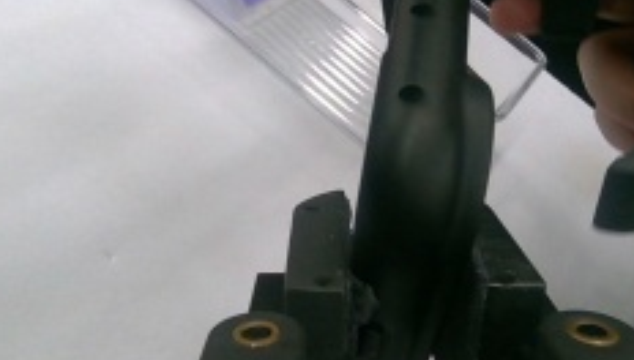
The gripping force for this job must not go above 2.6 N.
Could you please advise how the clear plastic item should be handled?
Gently, without squeezing hard
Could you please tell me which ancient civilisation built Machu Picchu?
The Inca
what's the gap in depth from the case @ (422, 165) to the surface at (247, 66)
11.5 in.
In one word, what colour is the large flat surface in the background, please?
White
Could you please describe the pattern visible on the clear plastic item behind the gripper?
Parallel raised ridges
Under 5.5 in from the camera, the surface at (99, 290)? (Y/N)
N.
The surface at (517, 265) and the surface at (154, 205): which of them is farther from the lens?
The surface at (154, 205).
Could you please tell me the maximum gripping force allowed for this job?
The maximum gripping force allowed is 2.6 N.
